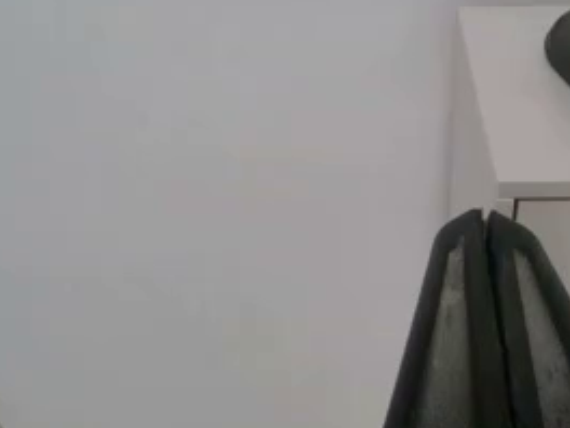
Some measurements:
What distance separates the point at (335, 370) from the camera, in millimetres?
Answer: 718 millimetres
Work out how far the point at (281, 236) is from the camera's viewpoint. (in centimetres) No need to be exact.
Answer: 64 centimetres
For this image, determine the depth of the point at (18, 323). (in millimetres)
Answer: 722 millimetres
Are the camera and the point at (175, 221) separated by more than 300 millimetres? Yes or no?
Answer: Yes
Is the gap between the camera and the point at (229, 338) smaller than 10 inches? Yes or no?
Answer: No
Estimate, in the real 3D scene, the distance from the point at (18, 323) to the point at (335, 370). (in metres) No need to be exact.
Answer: 0.31 metres
